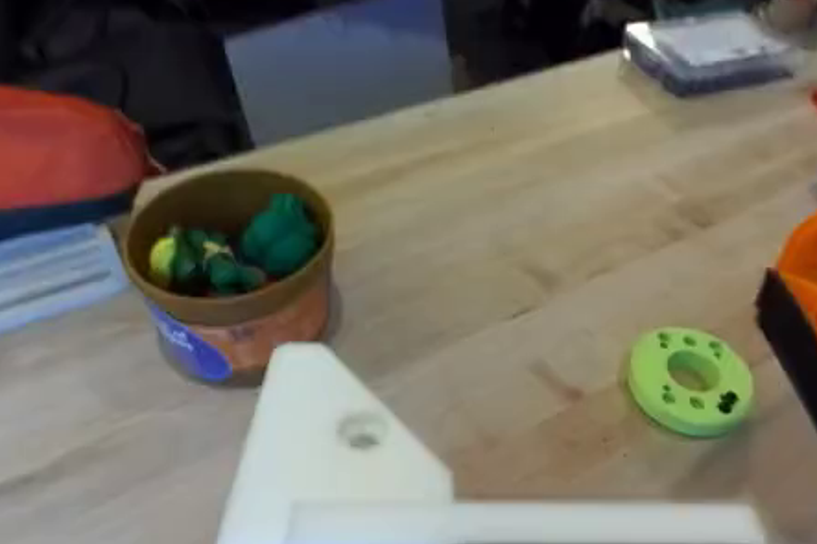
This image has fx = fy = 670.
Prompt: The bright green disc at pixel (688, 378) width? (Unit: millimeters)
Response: 85 mm

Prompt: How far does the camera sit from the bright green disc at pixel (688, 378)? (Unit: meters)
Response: 0.506 m

